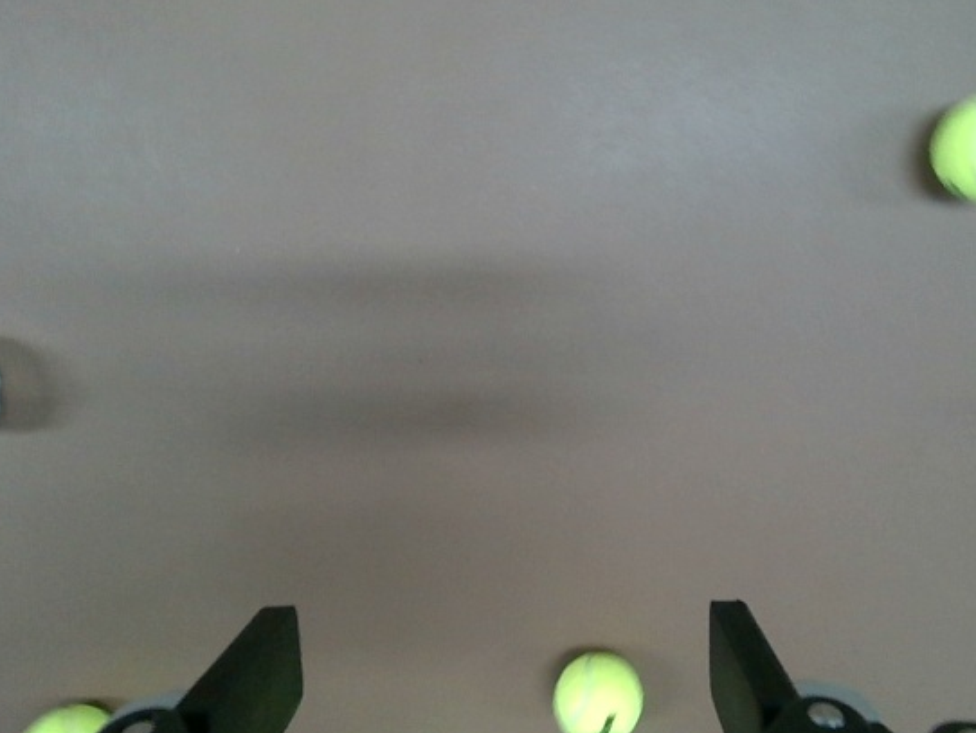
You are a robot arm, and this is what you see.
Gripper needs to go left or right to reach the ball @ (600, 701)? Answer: right
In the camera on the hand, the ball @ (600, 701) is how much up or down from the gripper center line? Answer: down by 9.4 inches
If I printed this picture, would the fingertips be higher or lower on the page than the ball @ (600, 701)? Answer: higher
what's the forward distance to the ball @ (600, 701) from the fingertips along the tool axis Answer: approximately 13.1 inches
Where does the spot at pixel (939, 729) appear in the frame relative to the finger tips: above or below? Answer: below
